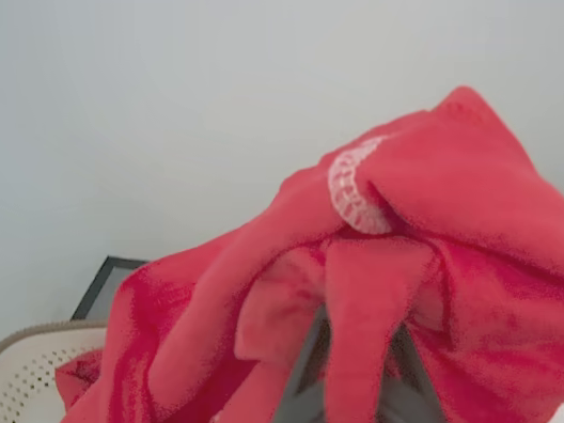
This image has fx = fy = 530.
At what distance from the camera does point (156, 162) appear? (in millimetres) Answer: 720 millimetres.
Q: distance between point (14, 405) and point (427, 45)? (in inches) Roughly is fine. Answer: 27 inches.
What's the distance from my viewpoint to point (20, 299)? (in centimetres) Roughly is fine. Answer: 79 centimetres.
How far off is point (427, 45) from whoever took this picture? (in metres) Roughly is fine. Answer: 0.46 metres.
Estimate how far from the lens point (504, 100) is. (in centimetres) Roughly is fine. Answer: 47 centimetres.
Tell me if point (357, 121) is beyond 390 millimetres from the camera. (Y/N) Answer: Y.
